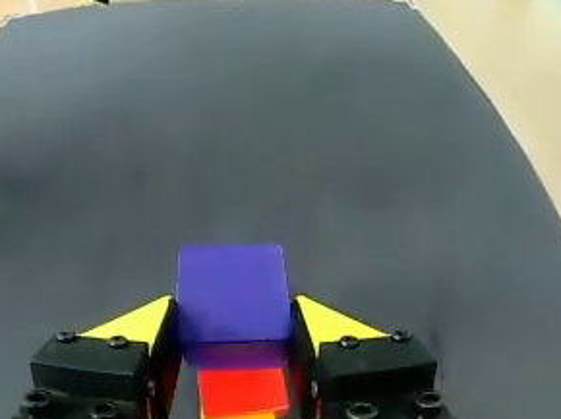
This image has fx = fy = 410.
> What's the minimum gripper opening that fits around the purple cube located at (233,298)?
About 2.9cm.
